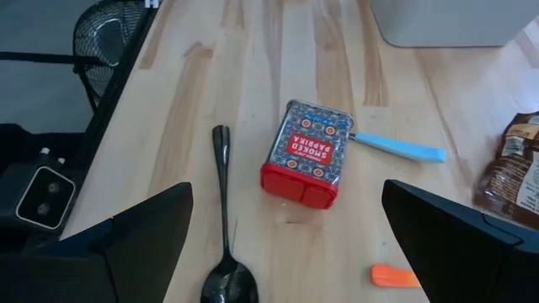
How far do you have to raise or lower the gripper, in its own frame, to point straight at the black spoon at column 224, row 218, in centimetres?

It's 8.9 cm down in the gripper's frame.

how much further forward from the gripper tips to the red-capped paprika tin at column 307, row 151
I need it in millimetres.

123 mm or so.

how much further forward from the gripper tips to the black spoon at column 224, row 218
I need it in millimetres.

113 mm or so.

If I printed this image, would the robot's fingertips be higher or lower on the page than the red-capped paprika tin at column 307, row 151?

The robot's fingertips are lower in the image.

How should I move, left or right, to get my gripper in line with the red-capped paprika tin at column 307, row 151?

Easy: right.

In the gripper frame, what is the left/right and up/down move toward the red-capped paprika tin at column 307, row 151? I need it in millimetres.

Shift 23 mm right and 29 mm down.

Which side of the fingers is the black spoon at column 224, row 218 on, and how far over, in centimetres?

Just about 5.0 cm left.

